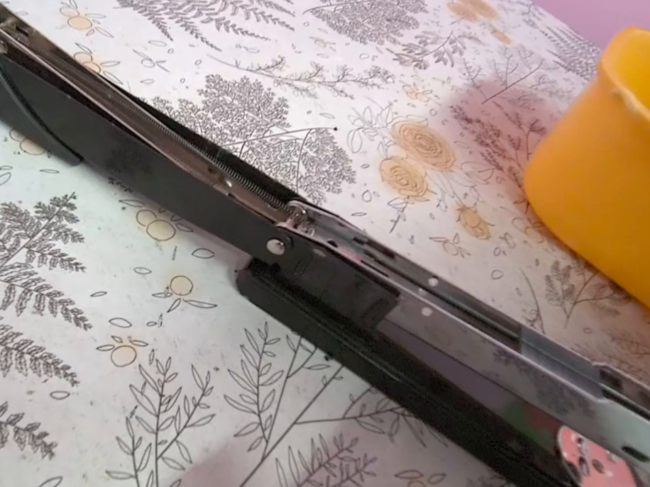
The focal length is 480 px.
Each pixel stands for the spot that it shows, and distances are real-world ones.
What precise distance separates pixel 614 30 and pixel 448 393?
582 millimetres

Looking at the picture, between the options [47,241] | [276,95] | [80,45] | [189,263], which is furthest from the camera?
[276,95]

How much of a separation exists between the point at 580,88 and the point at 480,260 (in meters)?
0.289

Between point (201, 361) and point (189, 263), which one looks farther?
point (189, 263)

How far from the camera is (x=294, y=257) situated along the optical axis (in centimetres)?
16.4

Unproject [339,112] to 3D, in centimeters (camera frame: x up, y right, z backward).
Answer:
(6.8, 0.4, -28.5)

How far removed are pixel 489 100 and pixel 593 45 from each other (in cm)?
26.8

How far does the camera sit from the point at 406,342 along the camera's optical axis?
0.567 ft

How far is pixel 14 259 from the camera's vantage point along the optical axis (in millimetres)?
133

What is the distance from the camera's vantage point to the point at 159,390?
133 millimetres

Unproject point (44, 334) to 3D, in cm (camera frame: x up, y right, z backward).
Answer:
(-2.5, -8.3, -12.4)

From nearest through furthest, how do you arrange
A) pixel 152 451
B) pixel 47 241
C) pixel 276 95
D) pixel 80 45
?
1. pixel 152 451
2. pixel 47 241
3. pixel 80 45
4. pixel 276 95

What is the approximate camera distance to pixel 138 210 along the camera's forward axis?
17.1 cm

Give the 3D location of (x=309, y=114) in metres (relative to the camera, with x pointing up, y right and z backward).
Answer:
(0.065, -0.012, -0.270)

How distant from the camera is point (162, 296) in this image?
0.504 feet

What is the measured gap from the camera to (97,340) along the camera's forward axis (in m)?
0.132

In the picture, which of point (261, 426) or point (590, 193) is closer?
point (261, 426)

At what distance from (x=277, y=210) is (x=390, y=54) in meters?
0.235

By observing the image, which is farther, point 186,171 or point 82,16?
point 82,16

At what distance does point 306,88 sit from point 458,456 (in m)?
0.194

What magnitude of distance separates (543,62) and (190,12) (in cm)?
32.7

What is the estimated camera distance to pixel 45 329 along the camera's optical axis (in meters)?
0.125

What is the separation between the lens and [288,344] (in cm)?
16.8
